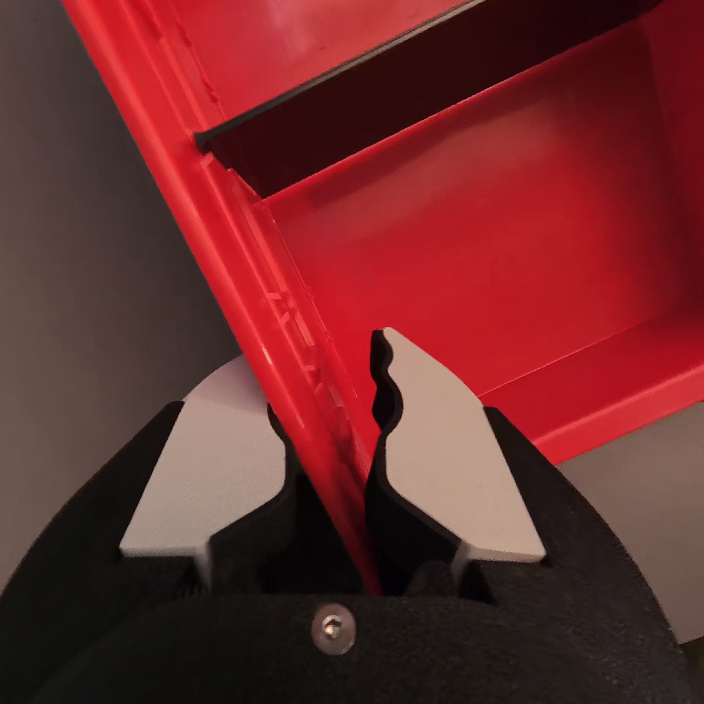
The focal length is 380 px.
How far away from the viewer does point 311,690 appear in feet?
0.14

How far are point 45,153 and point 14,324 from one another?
7.8cm

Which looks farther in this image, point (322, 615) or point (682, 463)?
point (682, 463)

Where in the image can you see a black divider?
[424,103]

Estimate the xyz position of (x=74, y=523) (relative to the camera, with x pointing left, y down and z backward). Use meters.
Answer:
(0.048, 0.030, -0.063)

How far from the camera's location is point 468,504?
2.77 inches

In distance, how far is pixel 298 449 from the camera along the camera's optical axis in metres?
0.09

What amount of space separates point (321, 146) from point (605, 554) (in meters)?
0.14

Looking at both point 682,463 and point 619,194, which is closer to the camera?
point 619,194

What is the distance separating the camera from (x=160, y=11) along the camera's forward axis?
0.12 m

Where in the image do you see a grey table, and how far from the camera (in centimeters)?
(5, 202), 16.6 centimeters

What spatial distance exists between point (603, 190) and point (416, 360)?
0.474 feet

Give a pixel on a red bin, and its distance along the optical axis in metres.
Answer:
(498, 276), 0.187 metres

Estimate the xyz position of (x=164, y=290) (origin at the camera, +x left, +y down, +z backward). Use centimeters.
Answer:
(8.9, -2.8, -17.8)

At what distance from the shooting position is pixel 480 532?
6.6 centimetres

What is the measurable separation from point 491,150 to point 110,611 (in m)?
0.20

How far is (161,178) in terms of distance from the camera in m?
0.08

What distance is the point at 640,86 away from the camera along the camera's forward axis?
6.98 inches

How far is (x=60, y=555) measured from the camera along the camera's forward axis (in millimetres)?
58

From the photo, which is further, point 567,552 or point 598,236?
point 598,236
